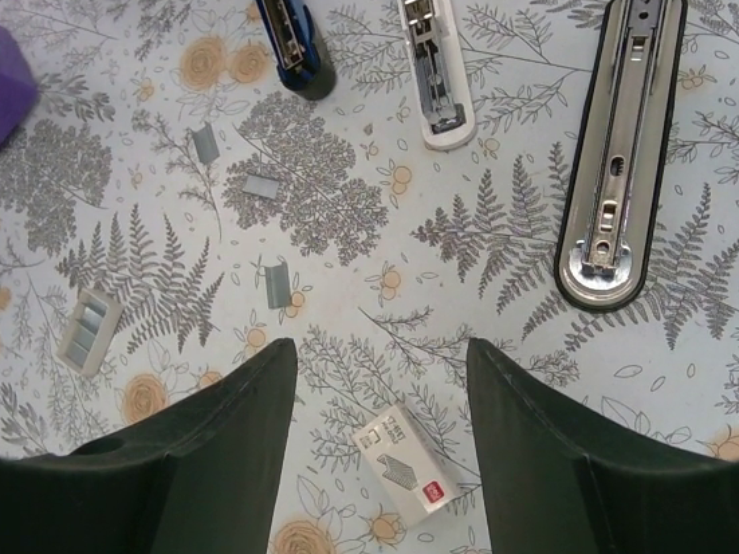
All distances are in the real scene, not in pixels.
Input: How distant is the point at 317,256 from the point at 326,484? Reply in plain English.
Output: About 13 centimeters.
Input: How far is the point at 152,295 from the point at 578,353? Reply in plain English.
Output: Around 28 centimeters.
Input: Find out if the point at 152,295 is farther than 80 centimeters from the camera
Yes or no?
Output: no
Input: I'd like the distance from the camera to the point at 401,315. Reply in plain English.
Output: Estimated at 29 centimeters.
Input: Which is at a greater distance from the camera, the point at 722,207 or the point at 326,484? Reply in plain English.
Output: The point at 326,484 is the more distant one.
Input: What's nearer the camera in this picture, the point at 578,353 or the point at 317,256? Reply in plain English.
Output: Pretty sure it's the point at 578,353.
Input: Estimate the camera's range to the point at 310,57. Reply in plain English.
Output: Its depth is about 30 centimeters.
